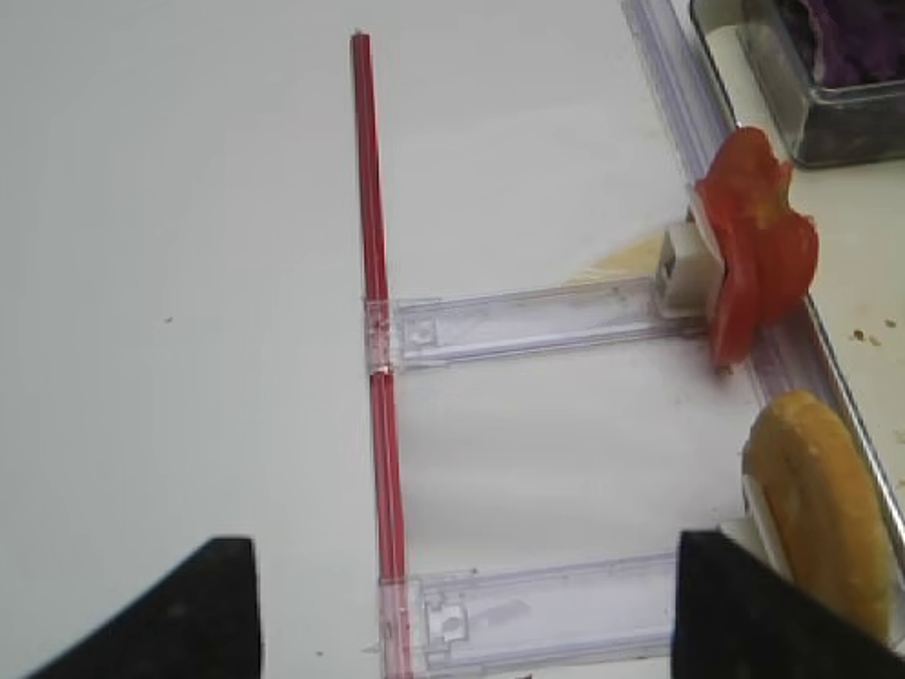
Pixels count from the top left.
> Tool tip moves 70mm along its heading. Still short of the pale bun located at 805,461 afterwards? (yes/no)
Yes.
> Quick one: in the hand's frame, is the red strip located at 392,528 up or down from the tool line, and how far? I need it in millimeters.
Down: 111mm.
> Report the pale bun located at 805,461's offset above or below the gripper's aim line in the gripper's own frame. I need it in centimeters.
Down: 4.5cm.
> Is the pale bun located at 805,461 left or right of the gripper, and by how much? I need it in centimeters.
Right: 10.2cm.
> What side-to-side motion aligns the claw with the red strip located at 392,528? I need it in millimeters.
Left: 26mm.
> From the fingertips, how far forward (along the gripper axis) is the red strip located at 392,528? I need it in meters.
0.209m.
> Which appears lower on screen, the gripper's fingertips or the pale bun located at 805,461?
The gripper's fingertips.
